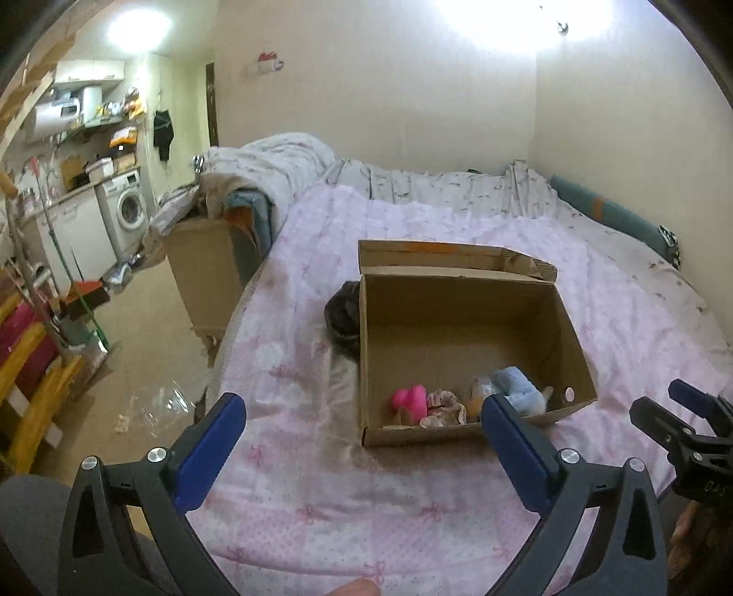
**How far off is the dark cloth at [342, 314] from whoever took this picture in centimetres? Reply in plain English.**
It's 43.5 cm away.

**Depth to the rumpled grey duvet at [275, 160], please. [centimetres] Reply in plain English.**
Around 74.0 cm.

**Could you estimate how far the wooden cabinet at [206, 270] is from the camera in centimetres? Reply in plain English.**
About 83.0 cm from the camera.

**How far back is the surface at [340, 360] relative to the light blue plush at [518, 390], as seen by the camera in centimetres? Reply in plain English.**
The surface at [340, 360] is farther by 11.9 cm.

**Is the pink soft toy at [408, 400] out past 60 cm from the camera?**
no

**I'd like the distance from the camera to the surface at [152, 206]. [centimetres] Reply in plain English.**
About 218.0 cm.

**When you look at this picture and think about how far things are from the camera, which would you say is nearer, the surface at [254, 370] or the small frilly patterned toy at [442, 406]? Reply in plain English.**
It's the small frilly patterned toy at [442, 406].

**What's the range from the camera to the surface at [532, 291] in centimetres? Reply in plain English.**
The camera is 35.6 cm from the surface at [532, 291].

